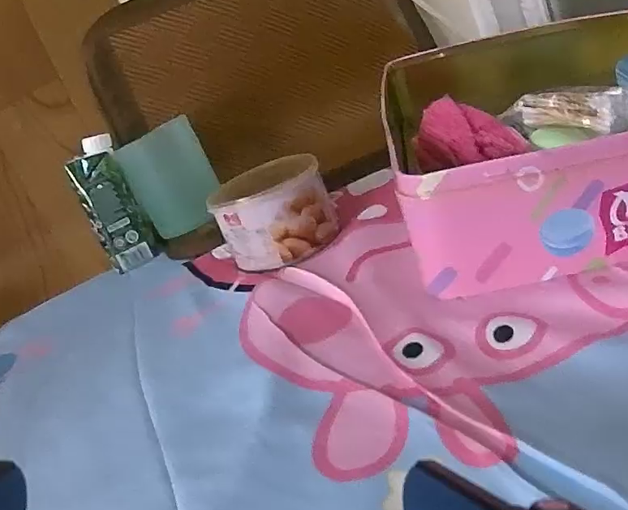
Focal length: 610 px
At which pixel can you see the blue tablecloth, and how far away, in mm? <176, 418>, 296 millimetres
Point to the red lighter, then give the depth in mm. Not in this picture
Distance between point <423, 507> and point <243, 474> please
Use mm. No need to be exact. 136
